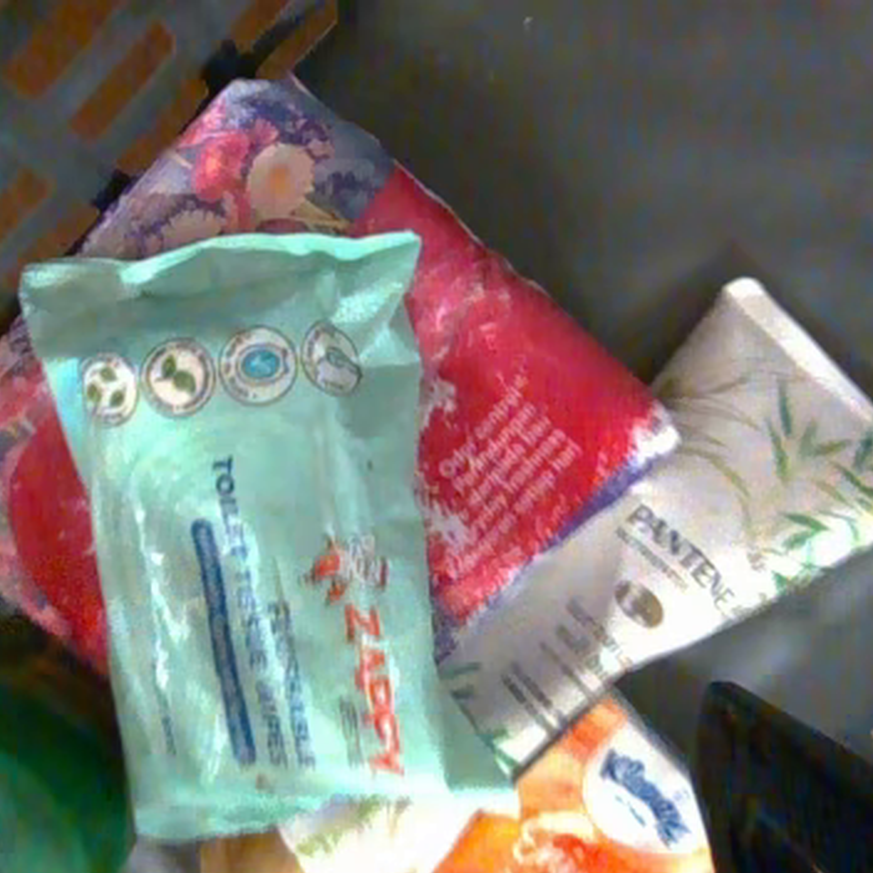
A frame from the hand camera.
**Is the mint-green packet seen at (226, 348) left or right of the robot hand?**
Left

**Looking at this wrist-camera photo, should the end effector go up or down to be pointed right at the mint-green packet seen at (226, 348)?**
Up

